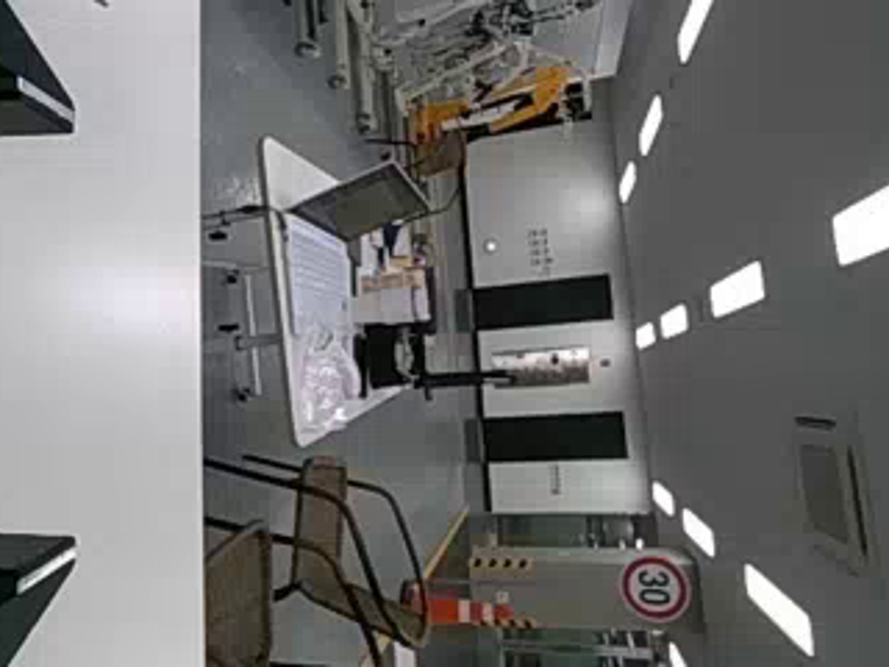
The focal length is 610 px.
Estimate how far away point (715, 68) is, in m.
4.87
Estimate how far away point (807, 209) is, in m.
3.52
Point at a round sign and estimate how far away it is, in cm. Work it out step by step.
Location: (657, 590)
Edge pixels: (630, 564), (679, 613)
Apparent size = sqrt((679 - 630)^2 + (613 - 564)^2) = 69 px
Real size: about 46.9 cm
Depth = focal length * real size / apparent size = 610 * 46.9 / 69 = 414.6 cm
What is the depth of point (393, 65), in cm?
502.9
